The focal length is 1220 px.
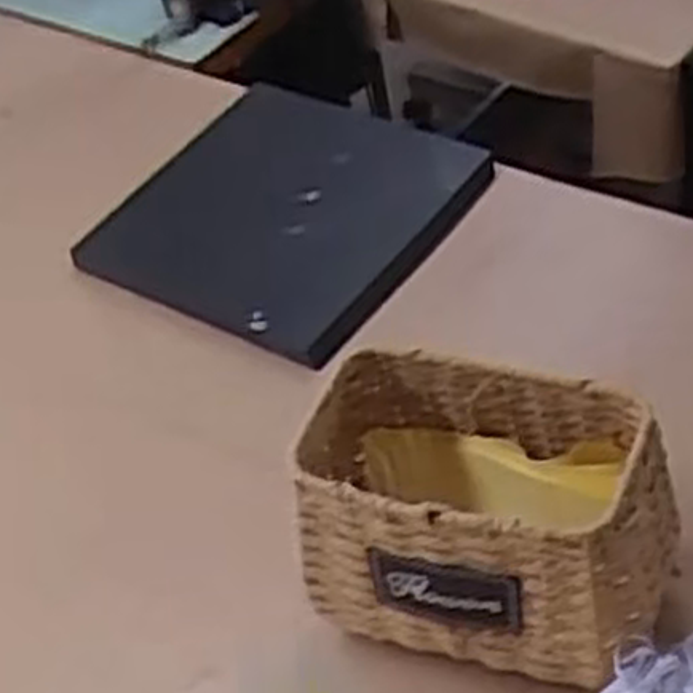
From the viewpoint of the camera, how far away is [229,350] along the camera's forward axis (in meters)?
1.125

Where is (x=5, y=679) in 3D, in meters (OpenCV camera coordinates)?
(-0.251, 0.246, 0.908)

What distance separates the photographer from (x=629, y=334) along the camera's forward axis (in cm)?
101.8

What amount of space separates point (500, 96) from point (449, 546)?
4.755 feet

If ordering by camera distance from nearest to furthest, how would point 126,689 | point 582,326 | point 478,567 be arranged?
point 478,567, point 126,689, point 582,326

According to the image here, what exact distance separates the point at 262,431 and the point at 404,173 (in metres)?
0.330

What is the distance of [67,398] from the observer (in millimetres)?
1080

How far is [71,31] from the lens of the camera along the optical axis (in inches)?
62.02

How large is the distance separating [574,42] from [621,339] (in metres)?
0.567

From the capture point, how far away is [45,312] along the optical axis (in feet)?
3.770

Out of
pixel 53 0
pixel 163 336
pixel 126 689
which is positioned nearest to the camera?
pixel 126 689

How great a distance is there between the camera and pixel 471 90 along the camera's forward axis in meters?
2.637

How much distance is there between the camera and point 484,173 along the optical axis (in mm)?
1208

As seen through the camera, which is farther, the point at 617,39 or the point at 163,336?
the point at 617,39

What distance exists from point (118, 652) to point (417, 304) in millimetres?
430

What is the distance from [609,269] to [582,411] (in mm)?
299

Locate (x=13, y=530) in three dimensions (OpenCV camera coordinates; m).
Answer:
(-0.263, 0.148, 0.992)

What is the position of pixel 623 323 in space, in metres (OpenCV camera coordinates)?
(0.234, -0.020, 1.025)

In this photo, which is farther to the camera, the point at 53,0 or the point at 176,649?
the point at 53,0

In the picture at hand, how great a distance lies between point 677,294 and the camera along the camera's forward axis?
1.026 meters

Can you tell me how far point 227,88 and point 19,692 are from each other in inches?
32.54

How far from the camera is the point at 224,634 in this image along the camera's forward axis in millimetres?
894

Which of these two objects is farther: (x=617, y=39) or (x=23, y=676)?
(x=617, y=39)
